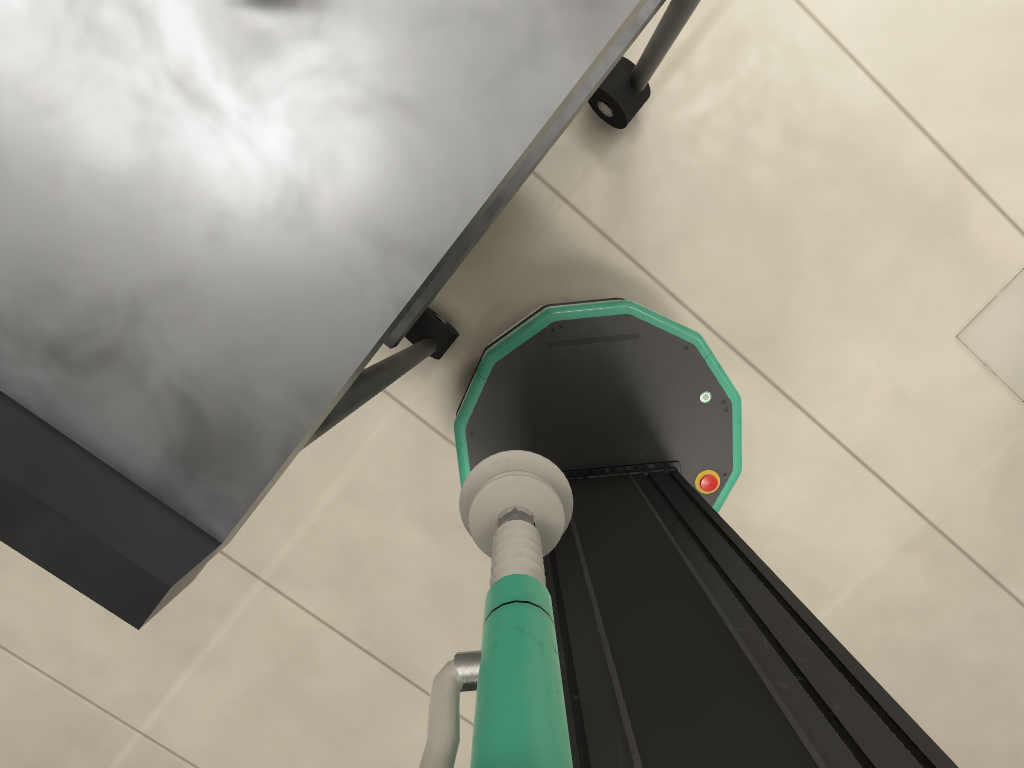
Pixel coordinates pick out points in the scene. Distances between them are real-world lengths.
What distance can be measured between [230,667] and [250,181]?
4.840 ft

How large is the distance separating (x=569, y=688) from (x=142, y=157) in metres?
0.487

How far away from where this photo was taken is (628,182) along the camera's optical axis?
1.028m

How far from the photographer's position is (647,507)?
2.405 feet

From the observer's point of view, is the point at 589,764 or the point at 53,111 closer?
the point at 53,111

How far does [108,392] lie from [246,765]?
1.596 metres

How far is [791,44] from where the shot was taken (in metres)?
0.979

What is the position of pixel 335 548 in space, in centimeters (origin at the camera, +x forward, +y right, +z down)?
(118.9, -44.8, 41.8)

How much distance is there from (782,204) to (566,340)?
626 mm

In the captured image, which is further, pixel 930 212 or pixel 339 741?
pixel 339 741

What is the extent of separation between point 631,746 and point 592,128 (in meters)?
1.055

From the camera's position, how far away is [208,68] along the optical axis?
8.58 inches

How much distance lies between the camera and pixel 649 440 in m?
0.878

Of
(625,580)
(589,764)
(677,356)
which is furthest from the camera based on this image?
(677,356)

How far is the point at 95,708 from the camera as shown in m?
1.275

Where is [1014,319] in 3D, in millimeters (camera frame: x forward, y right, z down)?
(1083, 1163, -149)

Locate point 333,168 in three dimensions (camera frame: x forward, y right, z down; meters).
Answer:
(0.226, -0.086, -0.104)

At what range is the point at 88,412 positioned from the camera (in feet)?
0.815

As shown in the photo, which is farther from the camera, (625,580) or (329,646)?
(329,646)

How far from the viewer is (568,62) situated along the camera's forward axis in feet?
0.715

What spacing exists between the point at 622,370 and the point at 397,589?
0.827 meters

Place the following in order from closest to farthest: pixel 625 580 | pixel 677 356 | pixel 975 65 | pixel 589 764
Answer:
pixel 589 764 → pixel 625 580 → pixel 677 356 → pixel 975 65

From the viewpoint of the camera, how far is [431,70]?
218mm
